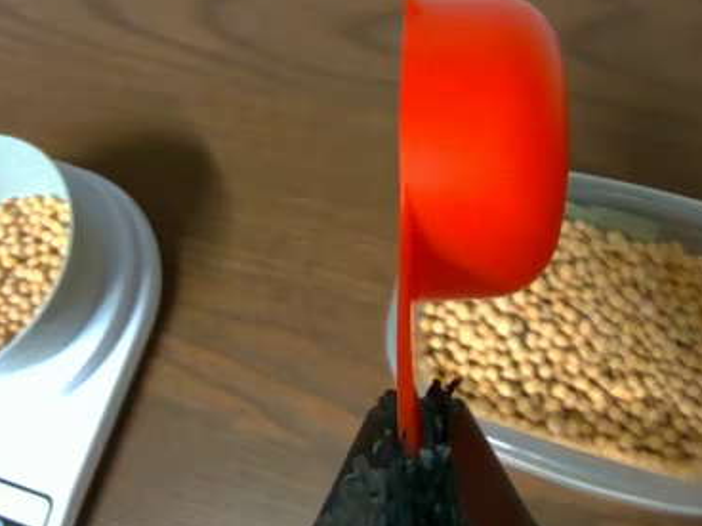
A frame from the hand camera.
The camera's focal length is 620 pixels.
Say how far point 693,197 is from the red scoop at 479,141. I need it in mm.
~271 millimeters
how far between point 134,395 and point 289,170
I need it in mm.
~149 millimeters
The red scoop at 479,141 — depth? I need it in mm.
~94 millimeters
